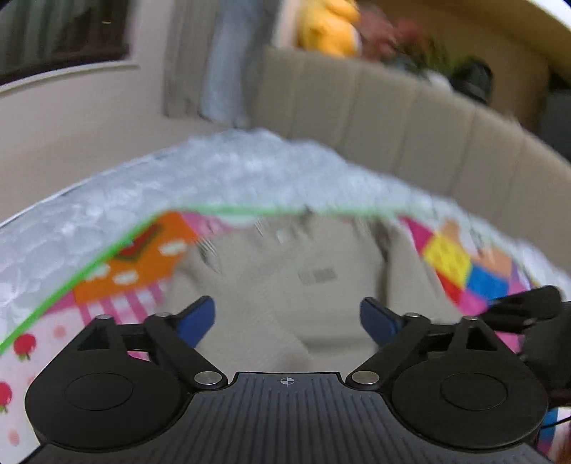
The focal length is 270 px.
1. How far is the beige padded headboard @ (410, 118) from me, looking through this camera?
about 65.3 cm
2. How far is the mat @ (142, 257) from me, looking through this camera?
about 28.9 cm
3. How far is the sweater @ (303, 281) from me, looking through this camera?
about 28.2 cm
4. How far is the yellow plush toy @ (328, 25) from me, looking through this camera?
about 70.7 cm
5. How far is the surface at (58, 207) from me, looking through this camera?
about 33.8 cm
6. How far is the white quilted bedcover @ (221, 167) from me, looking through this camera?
about 55.8 cm
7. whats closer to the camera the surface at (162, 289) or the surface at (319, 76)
the surface at (162, 289)
